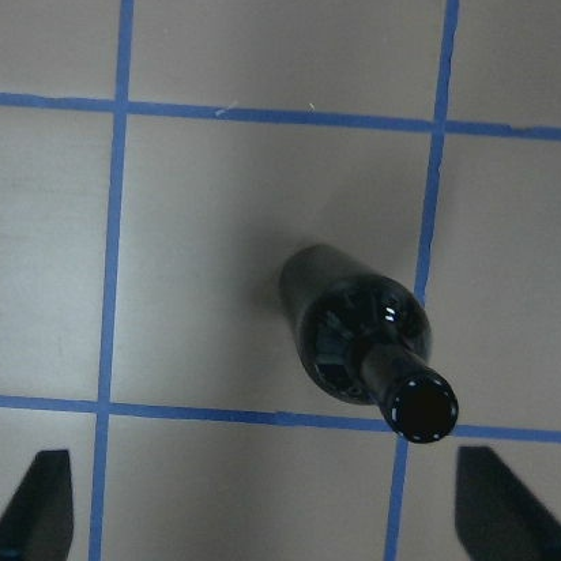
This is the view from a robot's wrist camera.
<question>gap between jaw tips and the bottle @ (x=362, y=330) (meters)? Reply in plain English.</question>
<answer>About 0.171 meters from the bottle @ (x=362, y=330).</answer>
